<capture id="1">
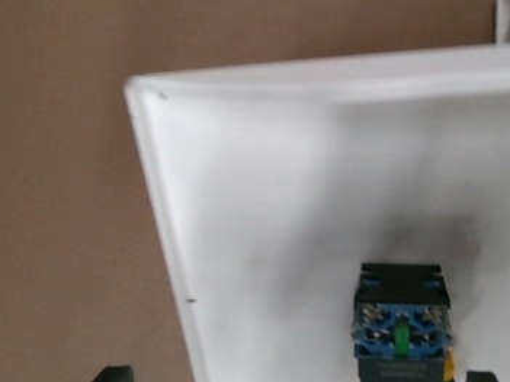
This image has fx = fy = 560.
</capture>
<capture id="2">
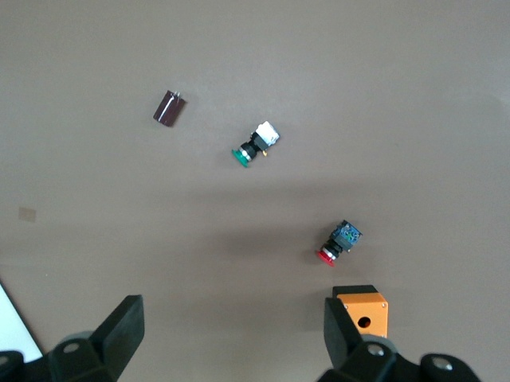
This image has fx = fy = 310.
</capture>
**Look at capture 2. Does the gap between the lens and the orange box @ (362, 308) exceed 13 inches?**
yes

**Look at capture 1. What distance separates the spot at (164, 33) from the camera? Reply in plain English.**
About 16.4 inches.

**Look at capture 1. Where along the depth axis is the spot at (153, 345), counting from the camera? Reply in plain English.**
Roughly 21.1 inches from the viewpoint.

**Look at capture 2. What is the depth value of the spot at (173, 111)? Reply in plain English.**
It's roughly 19.6 inches from the lens.

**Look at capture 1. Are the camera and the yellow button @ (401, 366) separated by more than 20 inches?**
no

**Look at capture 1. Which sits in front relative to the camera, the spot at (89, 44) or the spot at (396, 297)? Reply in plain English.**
Closer: the spot at (396, 297)

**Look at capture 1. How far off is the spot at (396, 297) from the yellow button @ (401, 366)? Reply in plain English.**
I get 1.0 inches.

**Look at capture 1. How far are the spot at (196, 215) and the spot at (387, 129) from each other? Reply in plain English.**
Roughly 3.3 inches.

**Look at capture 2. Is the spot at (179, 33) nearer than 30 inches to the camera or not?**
yes

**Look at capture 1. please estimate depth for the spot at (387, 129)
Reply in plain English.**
About 8.1 inches from the camera.

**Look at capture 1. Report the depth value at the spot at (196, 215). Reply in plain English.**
It's roughly 9.1 inches from the lens.

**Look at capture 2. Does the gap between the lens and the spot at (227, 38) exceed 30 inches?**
no

